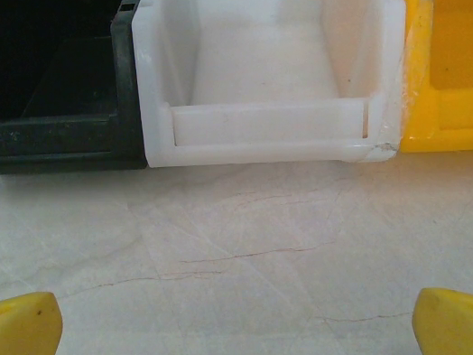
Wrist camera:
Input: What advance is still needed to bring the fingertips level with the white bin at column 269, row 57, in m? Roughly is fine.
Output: 0.22 meters
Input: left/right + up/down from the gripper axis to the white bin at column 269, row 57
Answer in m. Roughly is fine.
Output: right: 0.03 meters, up: 0.03 meters
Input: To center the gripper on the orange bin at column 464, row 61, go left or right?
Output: right
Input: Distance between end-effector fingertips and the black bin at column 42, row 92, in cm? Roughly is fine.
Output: 24 centimeters
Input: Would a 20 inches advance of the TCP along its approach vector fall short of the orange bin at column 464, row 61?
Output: no
